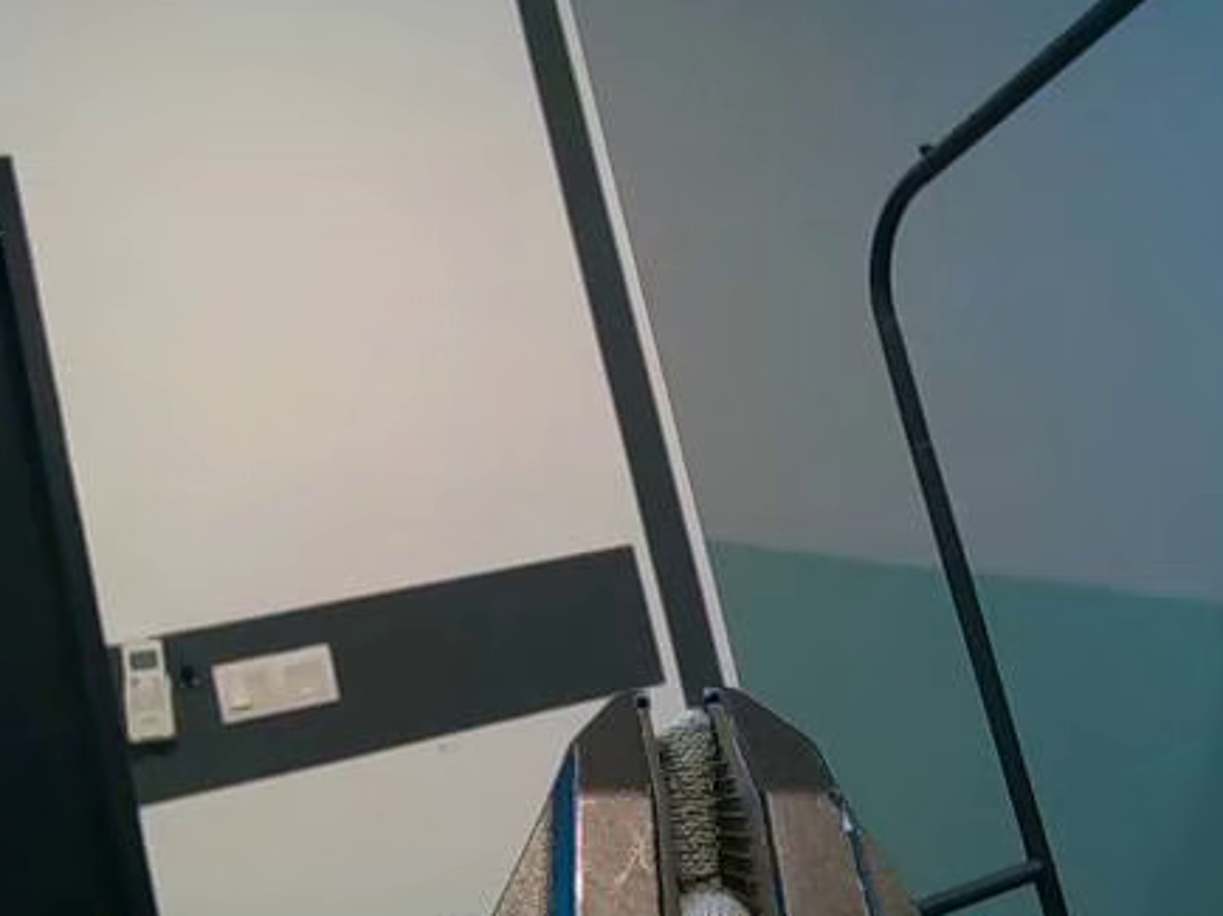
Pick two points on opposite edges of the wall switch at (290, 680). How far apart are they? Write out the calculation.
True span ≈ 14.9 cm
Edges: (218, 695), (334, 672)
Span in pixels = sqrt((334 - 218)^2 + (695 - 672)^2) = 118 px
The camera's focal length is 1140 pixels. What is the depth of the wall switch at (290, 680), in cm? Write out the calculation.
Distance from the camera = focal length * true span / span in pixels = 1140 * 14.9 / 118 = 143.9 cm
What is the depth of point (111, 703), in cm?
141.6
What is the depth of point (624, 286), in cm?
169.0
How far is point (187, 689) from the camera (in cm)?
144.3
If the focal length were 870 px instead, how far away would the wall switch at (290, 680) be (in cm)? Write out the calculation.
Distance from the camera = focal length * true span / span in pixels = 870 * 14.9 / 118 = 109.9 cm
